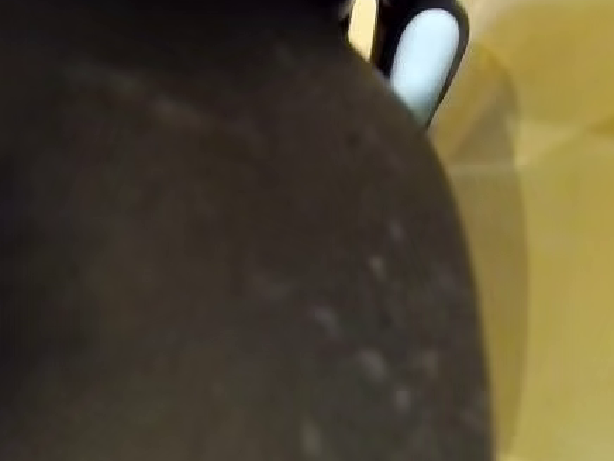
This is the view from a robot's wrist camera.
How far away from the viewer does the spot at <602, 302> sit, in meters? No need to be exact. 0.11m
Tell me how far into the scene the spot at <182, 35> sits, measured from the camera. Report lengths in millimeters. 47mm
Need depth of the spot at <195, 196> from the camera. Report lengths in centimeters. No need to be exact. 4cm
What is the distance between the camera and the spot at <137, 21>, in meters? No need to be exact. 0.04m
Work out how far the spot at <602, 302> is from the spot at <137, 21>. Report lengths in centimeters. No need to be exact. 12cm
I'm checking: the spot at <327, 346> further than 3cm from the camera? Yep
